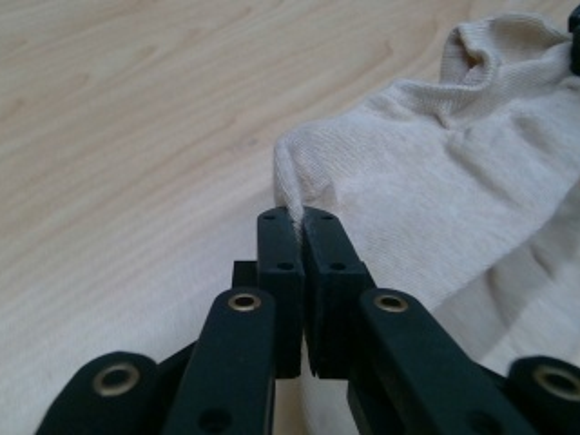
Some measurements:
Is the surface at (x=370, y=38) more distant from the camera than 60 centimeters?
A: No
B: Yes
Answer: A
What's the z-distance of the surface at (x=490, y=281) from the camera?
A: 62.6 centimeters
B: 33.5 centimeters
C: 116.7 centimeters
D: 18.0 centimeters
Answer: D
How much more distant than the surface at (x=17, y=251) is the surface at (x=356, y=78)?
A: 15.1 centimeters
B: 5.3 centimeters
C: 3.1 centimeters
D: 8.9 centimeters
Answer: D
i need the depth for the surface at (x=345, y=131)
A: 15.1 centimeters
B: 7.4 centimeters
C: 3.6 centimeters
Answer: A
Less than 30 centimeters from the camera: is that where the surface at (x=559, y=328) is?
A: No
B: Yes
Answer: B
